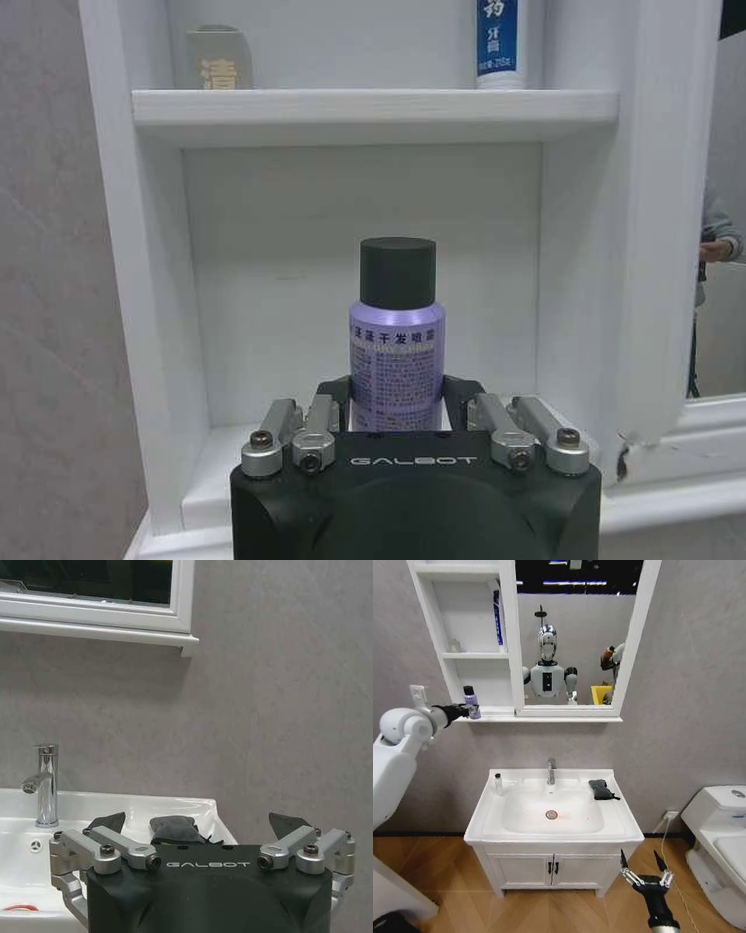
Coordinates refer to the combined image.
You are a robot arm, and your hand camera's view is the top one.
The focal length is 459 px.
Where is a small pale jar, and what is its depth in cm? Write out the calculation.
Position in the image: (219, 58)
Edges: (188, 56), (250, 56)
Size in the image = 250 - 188 = 62 px
True size: about 3.4 cm
Distance from the camera = focal length * true size / size in the image = 459 * 3.4 / 62 = 25.2 cm
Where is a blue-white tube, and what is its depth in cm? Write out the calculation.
Position in the image: (504, 41)
Edges: (477, 44), (527, 44)
Size in the image = 527 - 477 = 50 px
True size: about 3.3 cm
Distance from the camera = focal length * true size / size in the image = 459 * 3.3 / 50 = 30.3 cm
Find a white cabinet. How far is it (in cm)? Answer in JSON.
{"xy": [374, 107], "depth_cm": 23.9}
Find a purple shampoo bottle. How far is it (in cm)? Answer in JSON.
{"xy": [396, 361], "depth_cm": 19.4}
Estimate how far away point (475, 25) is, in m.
0.328
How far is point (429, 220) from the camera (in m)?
0.349
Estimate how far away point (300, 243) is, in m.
0.337
